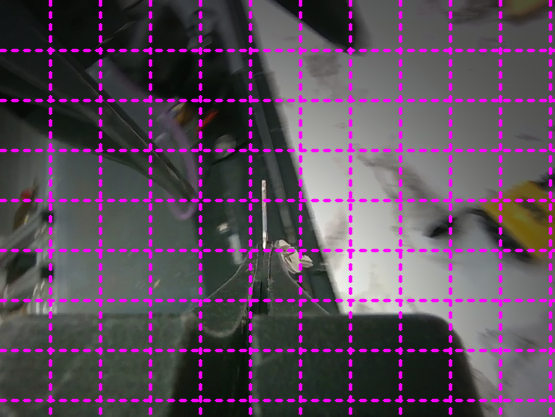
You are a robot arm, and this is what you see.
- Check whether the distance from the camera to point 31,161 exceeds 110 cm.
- Yep
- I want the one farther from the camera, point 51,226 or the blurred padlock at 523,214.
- Point 51,226, I'd say.
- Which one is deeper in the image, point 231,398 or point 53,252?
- That would be point 53,252.
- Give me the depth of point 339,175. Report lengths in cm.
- About 33.2 cm.
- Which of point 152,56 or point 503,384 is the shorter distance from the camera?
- The nearer one is point 503,384.
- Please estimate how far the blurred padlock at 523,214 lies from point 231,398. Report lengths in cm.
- Looks like 22.9 cm.
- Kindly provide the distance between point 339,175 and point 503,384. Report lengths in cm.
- Roughly 20.6 cm.
